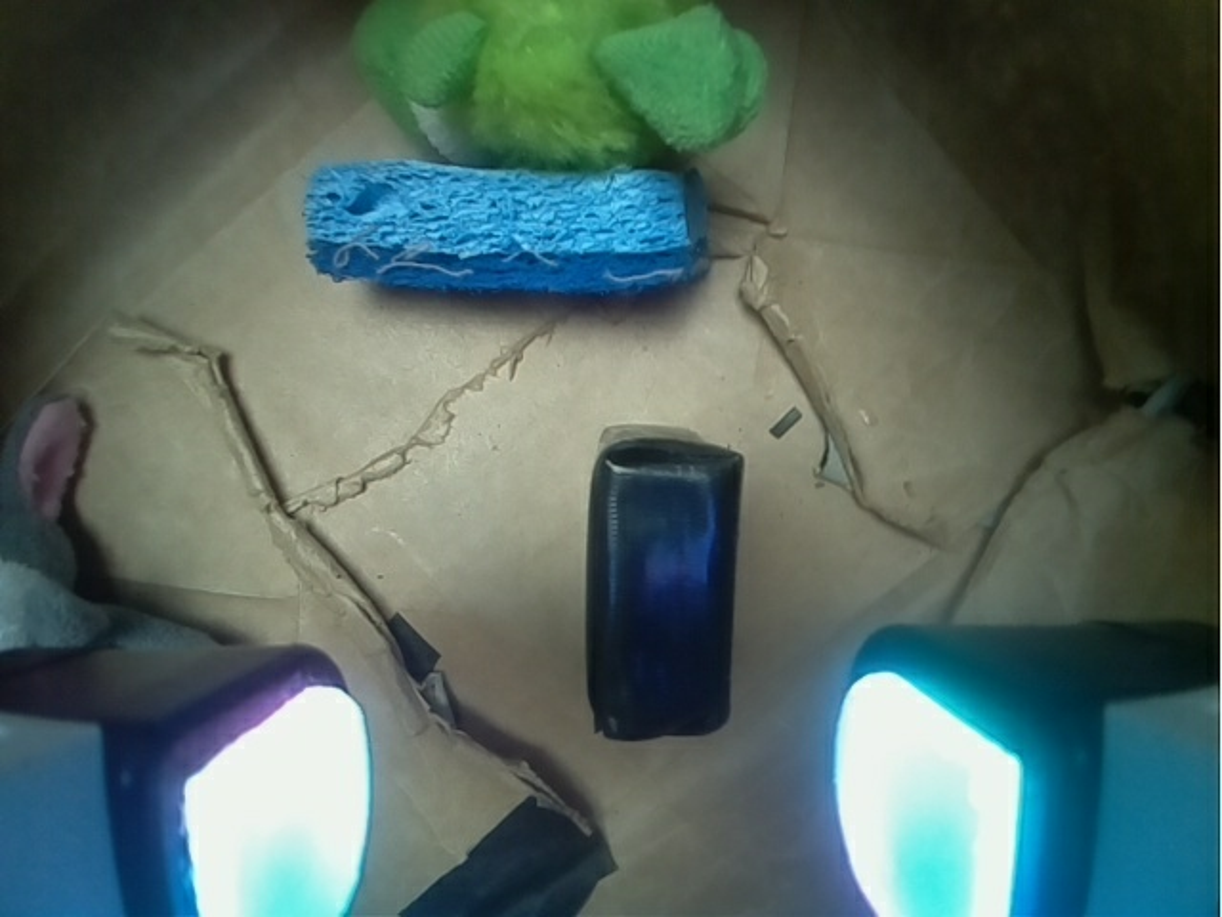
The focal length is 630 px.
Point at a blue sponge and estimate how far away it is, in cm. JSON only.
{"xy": [506, 228], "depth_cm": 10.6}
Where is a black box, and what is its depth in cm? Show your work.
Location: (663, 583)
Edges: (652, 738), (668, 439)
Span in the image = sqrt((668 - 652)**2 + (738 - 439)**2) = 299 px
True span ~ 4.8 cm
Depth = focal length * true span / span in the image = 630 * 4.8 / 299 = 10.1 cm
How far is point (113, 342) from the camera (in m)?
0.13
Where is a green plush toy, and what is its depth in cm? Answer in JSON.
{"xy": [564, 65], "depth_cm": 8.5}
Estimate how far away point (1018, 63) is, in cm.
11.4
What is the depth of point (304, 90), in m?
0.13
